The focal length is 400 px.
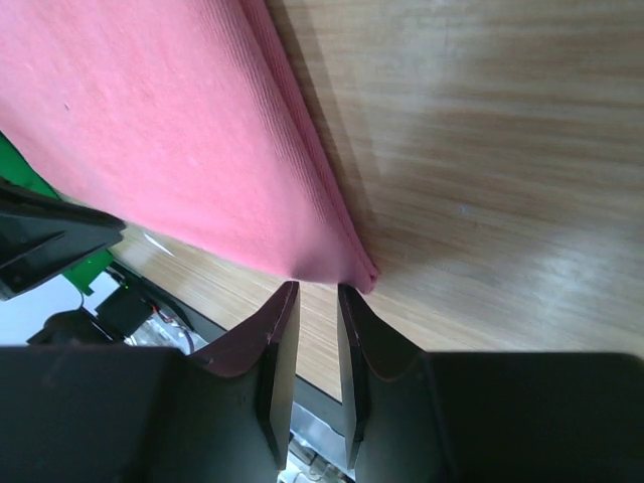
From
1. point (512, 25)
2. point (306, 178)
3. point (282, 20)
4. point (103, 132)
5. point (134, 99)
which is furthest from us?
point (103, 132)

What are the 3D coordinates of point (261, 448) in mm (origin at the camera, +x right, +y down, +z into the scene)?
(-12, 39, 74)

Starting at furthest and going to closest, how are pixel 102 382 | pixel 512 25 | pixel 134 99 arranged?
1. pixel 134 99
2. pixel 512 25
3. pixel 102 382

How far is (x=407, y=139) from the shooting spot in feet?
0.291

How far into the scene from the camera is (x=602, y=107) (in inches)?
2.38

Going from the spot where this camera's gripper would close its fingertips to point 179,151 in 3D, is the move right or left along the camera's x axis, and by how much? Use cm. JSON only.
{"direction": "left", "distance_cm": 5.0}

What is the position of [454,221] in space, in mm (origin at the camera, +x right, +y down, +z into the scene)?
(33, -5, 98)

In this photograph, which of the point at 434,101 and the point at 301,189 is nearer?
the point at 434,101

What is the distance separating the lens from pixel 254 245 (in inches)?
6.47

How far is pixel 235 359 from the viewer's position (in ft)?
0.238

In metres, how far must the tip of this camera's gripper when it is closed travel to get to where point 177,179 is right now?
0.074

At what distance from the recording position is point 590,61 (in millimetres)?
57

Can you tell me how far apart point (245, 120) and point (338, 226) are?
0.042 m

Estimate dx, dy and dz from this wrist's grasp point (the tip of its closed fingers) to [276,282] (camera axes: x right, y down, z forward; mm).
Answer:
(-23, 4, 66)

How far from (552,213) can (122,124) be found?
0.155 metres

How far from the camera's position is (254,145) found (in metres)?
0.114

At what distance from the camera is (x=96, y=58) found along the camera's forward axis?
13.2cm

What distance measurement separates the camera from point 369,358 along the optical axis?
7.5cm

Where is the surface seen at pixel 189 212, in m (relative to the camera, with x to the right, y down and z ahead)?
(-0.061, -0.013, 0.180)

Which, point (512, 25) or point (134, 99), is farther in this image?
point (134, 99)

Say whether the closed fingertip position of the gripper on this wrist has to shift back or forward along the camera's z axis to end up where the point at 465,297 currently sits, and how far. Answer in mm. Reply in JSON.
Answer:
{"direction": "back", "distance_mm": 30}

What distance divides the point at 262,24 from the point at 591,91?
6.5cm

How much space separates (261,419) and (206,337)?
1.652 ft

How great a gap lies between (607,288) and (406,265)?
54mm

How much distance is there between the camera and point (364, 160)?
0.102 meters

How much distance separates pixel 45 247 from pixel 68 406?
30.0 centimetres
